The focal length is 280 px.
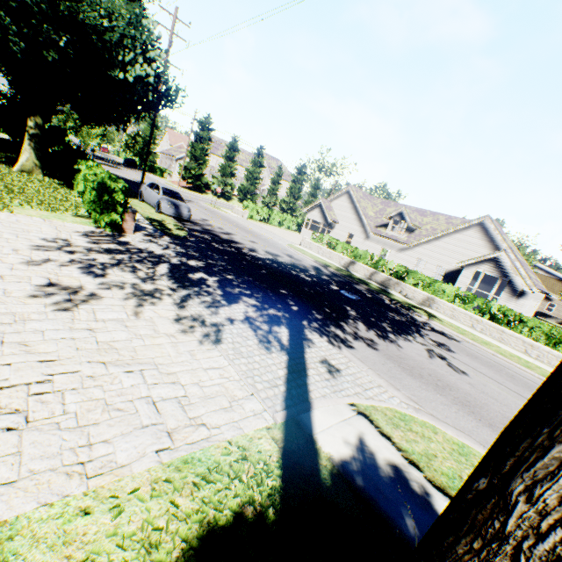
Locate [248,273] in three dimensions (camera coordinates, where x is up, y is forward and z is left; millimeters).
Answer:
(301, 11320, 1327)

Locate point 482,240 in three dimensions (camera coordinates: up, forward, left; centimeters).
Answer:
(352, 2420, -1736)

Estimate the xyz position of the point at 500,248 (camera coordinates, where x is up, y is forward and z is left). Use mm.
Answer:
(2656, 23281, -18152)

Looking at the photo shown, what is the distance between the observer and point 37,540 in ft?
7.20

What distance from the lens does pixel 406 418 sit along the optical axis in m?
5.27

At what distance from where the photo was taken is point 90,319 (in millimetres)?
5078

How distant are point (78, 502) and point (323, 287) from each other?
11.8 m

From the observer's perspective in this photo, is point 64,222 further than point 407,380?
Yes

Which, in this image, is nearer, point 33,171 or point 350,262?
point 33,171

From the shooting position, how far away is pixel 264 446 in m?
3.74

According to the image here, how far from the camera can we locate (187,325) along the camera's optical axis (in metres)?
6.01

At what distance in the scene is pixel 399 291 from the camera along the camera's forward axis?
19.0m

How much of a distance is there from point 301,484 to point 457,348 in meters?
10.6

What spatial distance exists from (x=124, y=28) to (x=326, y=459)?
1870 centimetres

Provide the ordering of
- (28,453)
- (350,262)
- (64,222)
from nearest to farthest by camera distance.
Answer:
(28,453) → (64,222) → (350,262)

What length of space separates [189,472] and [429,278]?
1870cm

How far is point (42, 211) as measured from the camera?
33.2ft

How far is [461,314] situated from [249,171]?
46017 millimetres

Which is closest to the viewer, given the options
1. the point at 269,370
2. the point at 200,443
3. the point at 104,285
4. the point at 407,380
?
the point at 200,443

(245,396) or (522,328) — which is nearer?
(245,396)

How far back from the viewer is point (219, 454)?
11.2 feet

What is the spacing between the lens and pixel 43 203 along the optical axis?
10992 millimetres

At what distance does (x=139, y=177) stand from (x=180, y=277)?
36794 mm
